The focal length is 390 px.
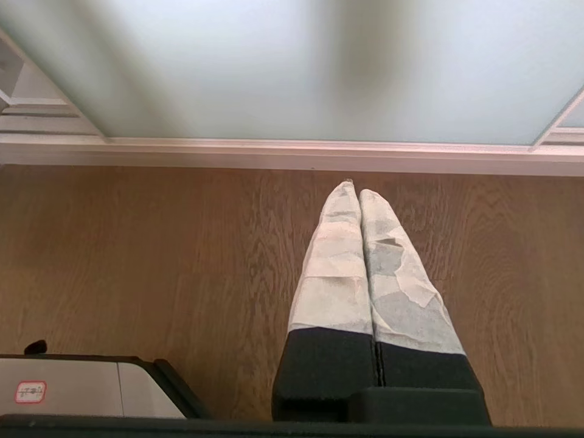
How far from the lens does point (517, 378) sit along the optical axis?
63.5cm

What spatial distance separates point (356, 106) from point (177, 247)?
420 millimetres

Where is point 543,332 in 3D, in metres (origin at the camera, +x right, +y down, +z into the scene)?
(0.444, 0.201, 0.655)

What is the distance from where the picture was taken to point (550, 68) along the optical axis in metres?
0.538

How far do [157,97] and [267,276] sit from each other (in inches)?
14.06

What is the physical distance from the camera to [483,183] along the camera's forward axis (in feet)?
2.466

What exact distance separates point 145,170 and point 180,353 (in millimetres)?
375

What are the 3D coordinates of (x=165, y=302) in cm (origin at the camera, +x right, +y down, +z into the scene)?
(-22.7, 15.0, 72.6)

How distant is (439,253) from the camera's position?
71.2 centimetres

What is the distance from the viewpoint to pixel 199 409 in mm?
459

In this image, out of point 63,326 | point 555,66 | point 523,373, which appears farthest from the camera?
point 63,326

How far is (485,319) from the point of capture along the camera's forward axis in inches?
26.29

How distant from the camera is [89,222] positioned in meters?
0.794

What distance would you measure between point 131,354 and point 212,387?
156 mm

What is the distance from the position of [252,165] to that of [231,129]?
0.099 meters

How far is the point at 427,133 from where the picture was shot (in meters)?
0.696

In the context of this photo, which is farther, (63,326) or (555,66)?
(63,326)

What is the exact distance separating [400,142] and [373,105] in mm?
127

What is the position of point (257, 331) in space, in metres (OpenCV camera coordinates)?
(-0.059, 0.198, 0.694)

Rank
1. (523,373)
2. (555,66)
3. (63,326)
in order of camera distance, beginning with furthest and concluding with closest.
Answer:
(63,326), (523,373), (555,66)

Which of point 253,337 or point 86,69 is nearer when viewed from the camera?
point 86,69

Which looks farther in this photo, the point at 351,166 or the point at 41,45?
the point at 351,166

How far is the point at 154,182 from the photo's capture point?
0.813 m
